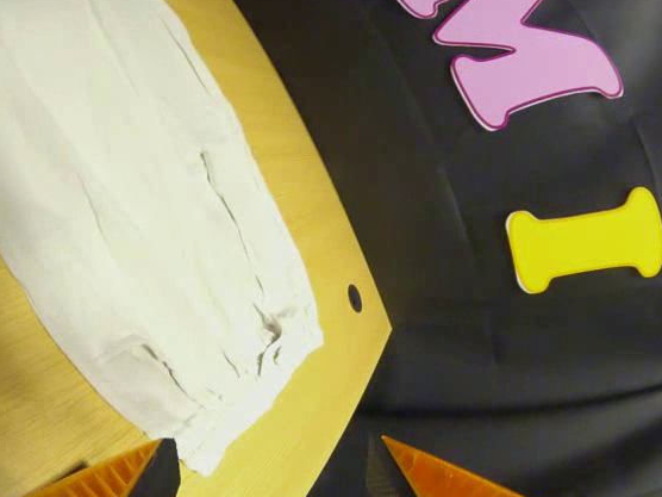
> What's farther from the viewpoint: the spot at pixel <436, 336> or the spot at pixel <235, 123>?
The spot at pixel <436, 336> is further away.
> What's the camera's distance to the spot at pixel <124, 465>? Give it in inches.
That's 4 inches.
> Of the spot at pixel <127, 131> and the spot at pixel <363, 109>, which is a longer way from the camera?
The spot at pixel <363, 109> lies farther out.
